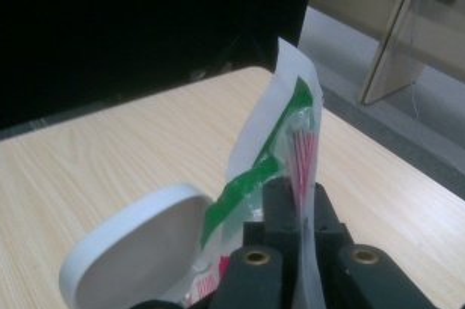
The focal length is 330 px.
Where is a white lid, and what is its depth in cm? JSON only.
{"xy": [127, 264], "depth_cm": 13.4}
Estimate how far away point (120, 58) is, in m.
0.90
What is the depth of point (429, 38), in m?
1.42
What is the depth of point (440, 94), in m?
2.00
